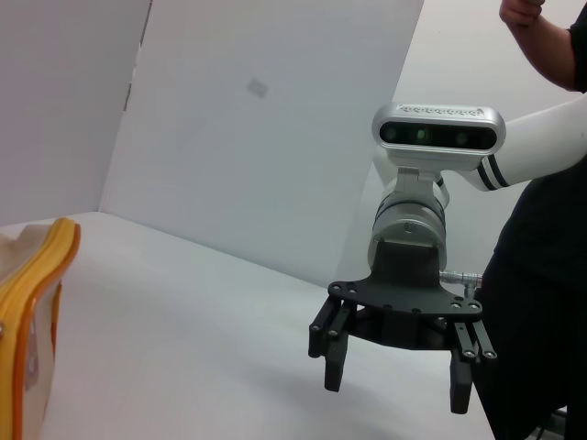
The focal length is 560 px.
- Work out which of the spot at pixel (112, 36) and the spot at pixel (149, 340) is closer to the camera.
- The spot at pixel (149, 340).
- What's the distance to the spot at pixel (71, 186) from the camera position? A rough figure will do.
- Approx. 33in.
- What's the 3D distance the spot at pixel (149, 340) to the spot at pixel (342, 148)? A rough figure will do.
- Approx. 19in.
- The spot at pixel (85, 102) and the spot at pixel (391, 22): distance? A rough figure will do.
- Approx. 18in.
